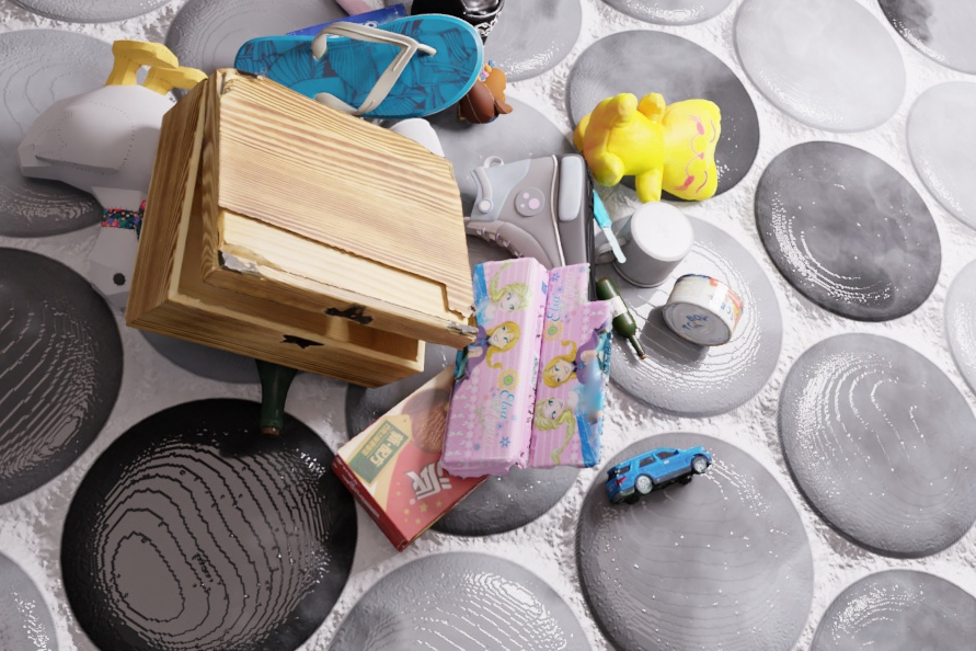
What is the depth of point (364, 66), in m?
1.126
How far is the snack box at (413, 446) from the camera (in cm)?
103.7
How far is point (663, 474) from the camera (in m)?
1.053
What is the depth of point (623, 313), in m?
1.151
